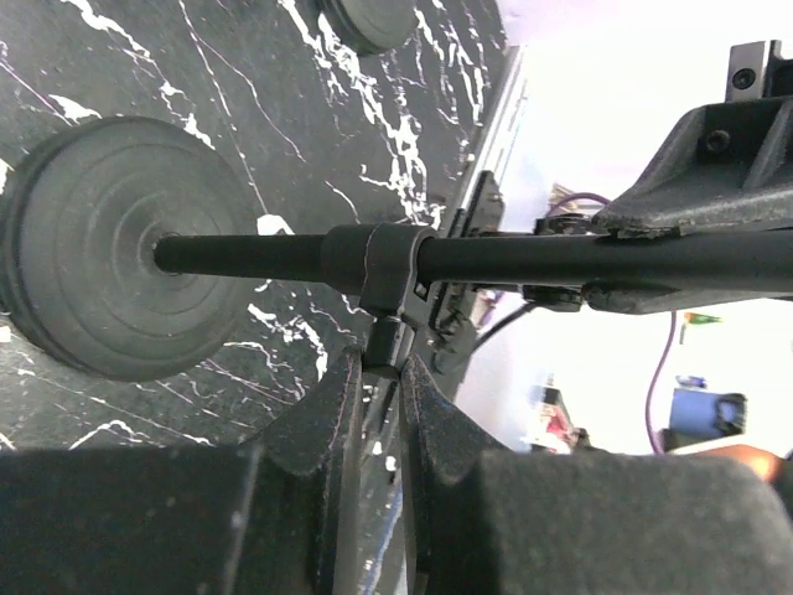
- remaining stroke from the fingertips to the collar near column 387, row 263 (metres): 0.008
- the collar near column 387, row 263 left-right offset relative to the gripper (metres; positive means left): -0.002
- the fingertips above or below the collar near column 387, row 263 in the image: below
